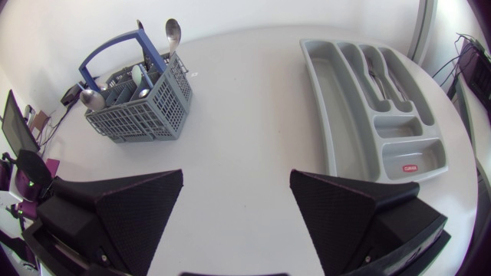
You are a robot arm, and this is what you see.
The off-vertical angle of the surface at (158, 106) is 3°.
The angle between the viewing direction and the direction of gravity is 35°.
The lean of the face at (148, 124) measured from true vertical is 3°.
